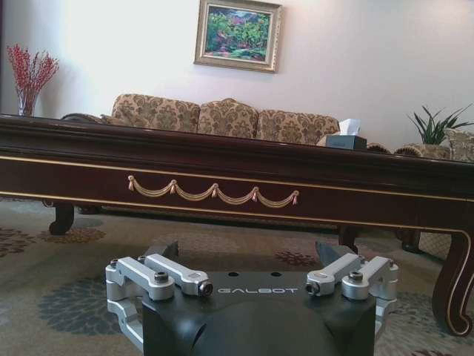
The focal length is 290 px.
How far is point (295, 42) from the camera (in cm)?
284.8
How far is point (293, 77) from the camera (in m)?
2.870
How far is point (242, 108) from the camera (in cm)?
261.4
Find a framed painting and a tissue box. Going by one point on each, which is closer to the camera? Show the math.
Framed painting: pixel (238, 30), depth ≈ 280.1 cm
Tissue box: pixel (338, 141), depth ≈ 114.9 cm
Depths: 114.9 < 280.1
Closer to the camera: tissue box
